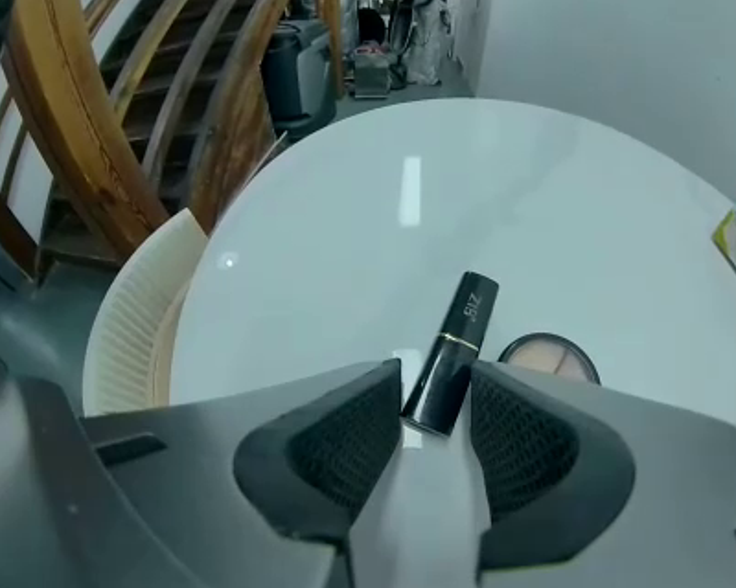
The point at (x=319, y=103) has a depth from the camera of 1591 millimetres.
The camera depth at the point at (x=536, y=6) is 628 millimetres.
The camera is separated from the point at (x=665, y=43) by 191 millimetres.
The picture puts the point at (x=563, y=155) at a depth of 219 millimetres.
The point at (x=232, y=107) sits 1072 millimetres from the camera.
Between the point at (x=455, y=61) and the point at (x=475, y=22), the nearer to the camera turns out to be the point at (x=475, y=22).
